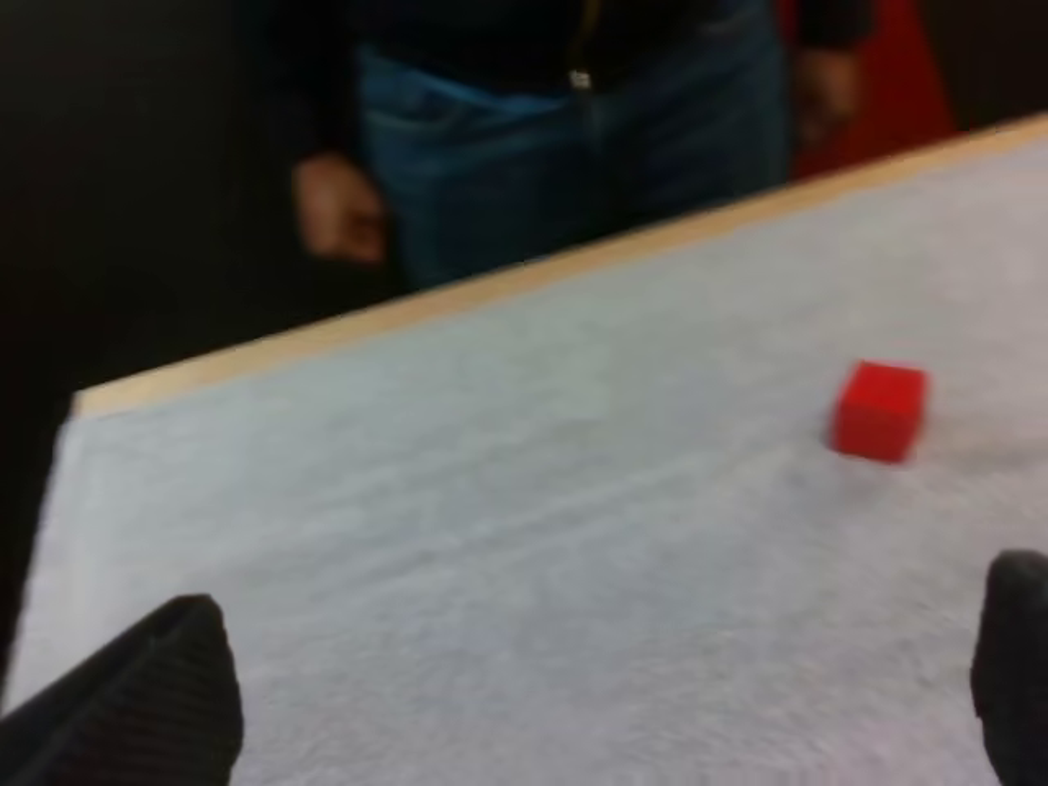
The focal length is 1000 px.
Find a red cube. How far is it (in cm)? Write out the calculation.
Location: (878, 408)
Edges: (869, 459), (888, 364)
Size in the image = √((888 − 869)² + (459 − 364)²) = 97 px
Actual size ≈ 5.0 cm
Distance from the camera = focal length × actual size / size in the image = 1000 × 5.0 / 97 = 51.5 cm
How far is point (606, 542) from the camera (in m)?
0.483
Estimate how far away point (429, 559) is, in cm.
49.9
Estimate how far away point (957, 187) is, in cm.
69.2
